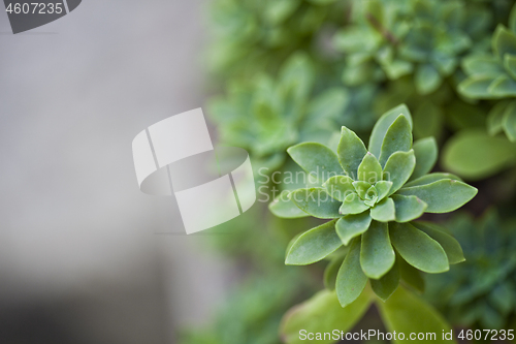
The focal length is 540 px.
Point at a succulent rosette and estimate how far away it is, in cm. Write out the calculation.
Position in the image: (375, 209)
Edge pixels: (325, 281), (426, 138)
Size in pixels = √((426 − 325)² + (281 − 138)²) = 175 px
Physical size ≈ 6.2 cm
Distance from the camera = focal length × physical size / size in pixels = 540 × 6.2 / 175 = 19.1 cm
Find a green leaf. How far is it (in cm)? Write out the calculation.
Position in the image: (442, 194)
Edge pixels: (397, 193), (475, 194)
Size in pixels = √((475 − 397)² + (194 − 193)²) = 78 px
Physical size ≈ 2.6 cm
Distance from the camera = focal length × physical size / size in pixels = 540 × 2.6 / 78 = 18.0 cm
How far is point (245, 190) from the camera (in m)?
0.263
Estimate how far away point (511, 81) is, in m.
0.231
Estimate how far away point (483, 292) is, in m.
0.263
